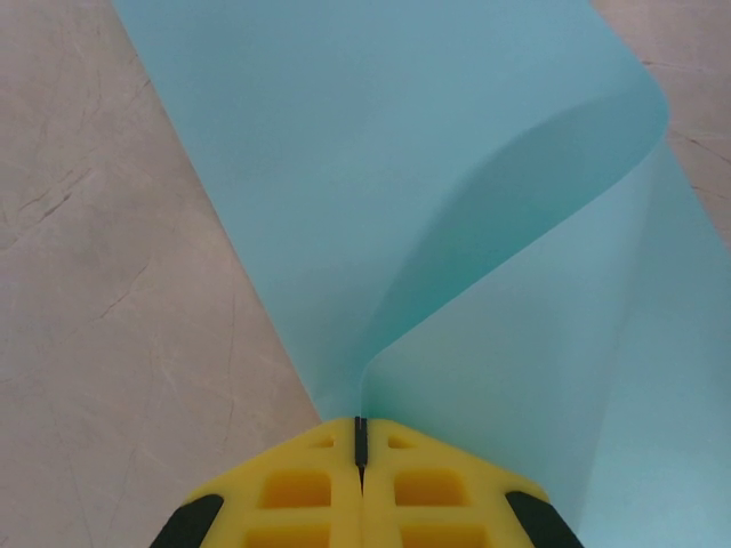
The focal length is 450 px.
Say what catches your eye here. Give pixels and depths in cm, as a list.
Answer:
- sheet (344, 171): 10.1 cm

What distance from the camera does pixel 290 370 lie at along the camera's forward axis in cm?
10.1

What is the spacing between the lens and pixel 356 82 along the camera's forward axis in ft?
0.332

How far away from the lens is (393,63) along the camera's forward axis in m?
0.101

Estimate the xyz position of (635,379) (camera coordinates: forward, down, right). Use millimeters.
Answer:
(97, 23, 60)

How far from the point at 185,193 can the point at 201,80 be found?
0.087 feet

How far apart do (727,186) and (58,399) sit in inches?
6.22

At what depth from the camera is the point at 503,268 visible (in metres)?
0.098

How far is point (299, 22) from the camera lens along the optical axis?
10.2cm

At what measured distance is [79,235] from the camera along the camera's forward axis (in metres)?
0.105

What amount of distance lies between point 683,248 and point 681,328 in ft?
0.057

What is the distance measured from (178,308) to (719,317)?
11.9 cm

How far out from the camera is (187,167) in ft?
0.339

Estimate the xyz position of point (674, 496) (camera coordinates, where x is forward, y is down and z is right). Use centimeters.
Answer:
(9.6, 4.8, 6.8)

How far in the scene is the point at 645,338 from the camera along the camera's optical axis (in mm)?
97
